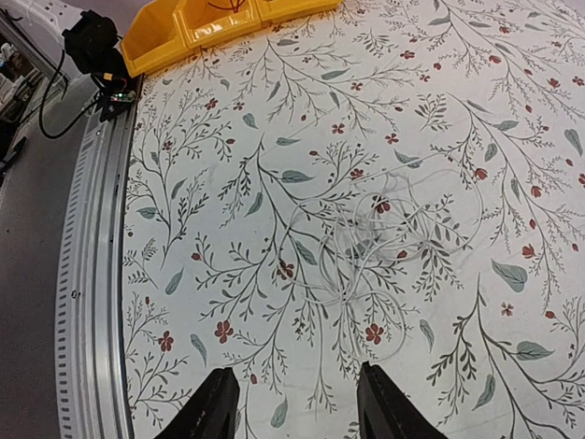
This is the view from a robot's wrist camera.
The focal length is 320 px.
Distance from camera to the surface at (x=178, y=322): does it exceed 10 cm? Return a boolean.
true
Depth to the surface at (x=54, y=244), please.
approx. 37.8 cm
Camera-wise, the surface at (x=248, y=117) or the surface at (x=506, y=397), which is closer?
the surface at (x=506, y=397)
Estimate the camera's range to the surface at (x=374, y=130).
approx. 28.9 cm
Of the surface at (x=92, y=406) and the surface at (x=240, y=24), which has the smaller depth?
the surface at (x=92, y=406)
How much is the distance from the surface at (x=178, y=322) to the surface at (x=92, y=406)?
approx. 15.4 cm
